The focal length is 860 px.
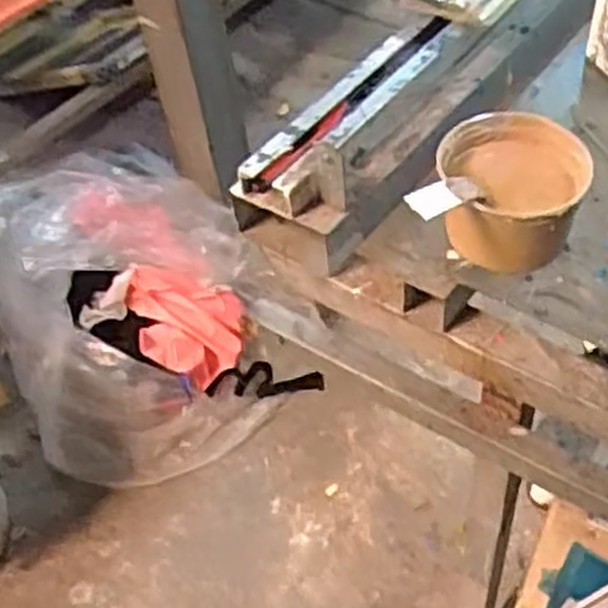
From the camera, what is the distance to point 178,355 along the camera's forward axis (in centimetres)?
161.6

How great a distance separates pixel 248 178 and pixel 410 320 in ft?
0.567

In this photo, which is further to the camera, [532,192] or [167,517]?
[167,517]

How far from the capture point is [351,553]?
147.6 cm

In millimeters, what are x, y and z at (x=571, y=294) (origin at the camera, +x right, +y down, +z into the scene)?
(211, -8, 658)

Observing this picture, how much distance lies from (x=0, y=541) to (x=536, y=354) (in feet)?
3.594

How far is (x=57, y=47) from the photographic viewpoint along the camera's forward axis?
211.3 cm

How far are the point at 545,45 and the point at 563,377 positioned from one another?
44.2cm

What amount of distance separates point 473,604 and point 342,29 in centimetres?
168.3

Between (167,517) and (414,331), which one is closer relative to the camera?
(414,331)

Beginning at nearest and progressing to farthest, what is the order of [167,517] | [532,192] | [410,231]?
[532,192] < [410,231] < [167,517]

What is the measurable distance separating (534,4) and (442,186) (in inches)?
16.53

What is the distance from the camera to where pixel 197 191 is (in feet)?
5.622

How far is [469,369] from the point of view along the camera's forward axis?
2.339ft

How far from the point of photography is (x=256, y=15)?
237.3 centimetres

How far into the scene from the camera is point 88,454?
5.190ft

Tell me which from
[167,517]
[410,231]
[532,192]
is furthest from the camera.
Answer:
[167,517]

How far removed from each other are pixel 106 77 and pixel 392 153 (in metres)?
1.187

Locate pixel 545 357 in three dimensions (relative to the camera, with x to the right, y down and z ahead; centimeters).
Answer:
(19.3, 4.2, 66.8)

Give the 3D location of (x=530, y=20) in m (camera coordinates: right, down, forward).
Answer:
(0.242, -0.295, 0.924)

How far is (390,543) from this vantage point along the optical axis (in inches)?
58.06

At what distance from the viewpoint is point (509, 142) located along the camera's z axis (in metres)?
0.697
